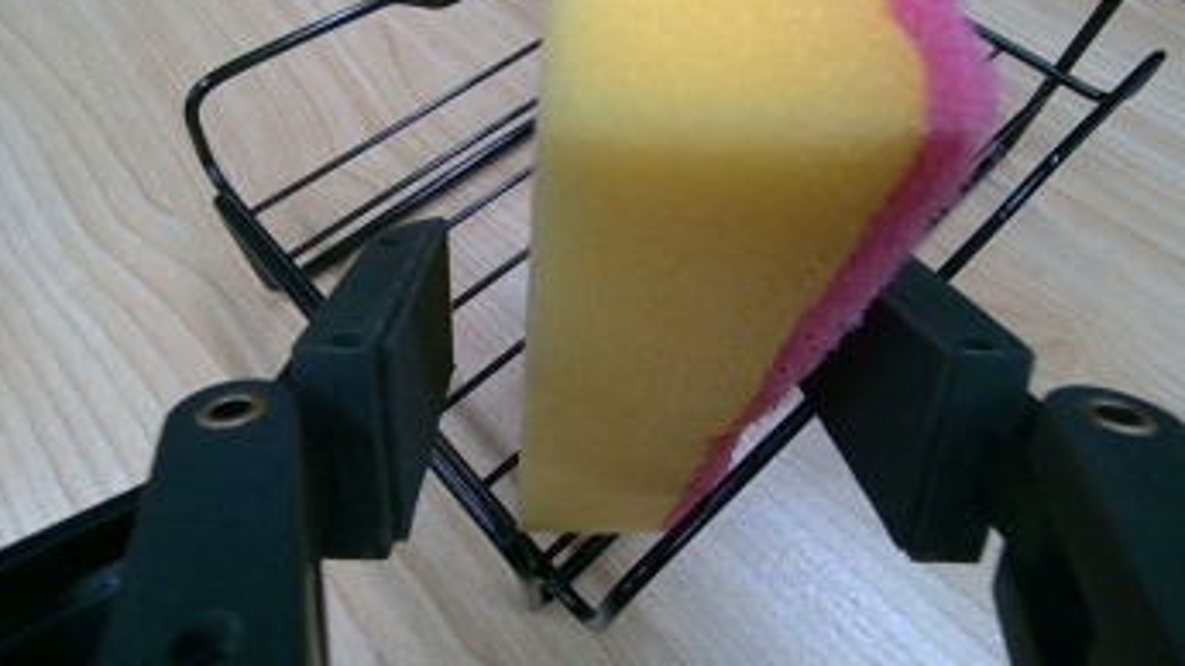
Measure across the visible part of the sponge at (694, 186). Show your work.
Physical span ≈ 2.6 cm
Edges: (533, 179), (945, 199)
Apparent span = sqrt((945 - 533)^2 + (199 - 179)^2) = 412 px
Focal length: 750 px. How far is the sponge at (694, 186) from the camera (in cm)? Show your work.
Distance = focal length * physical span / apparent span = 750 * 2.6 / 412 = 4.7 cm
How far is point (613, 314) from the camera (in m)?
0.064
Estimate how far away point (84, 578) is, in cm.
6.5
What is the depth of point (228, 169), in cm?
23.1
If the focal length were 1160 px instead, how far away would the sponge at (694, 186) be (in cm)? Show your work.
Distance = focal length * physical span / apparent span = 1160 * 2.6 / 412 = 7.3 cm
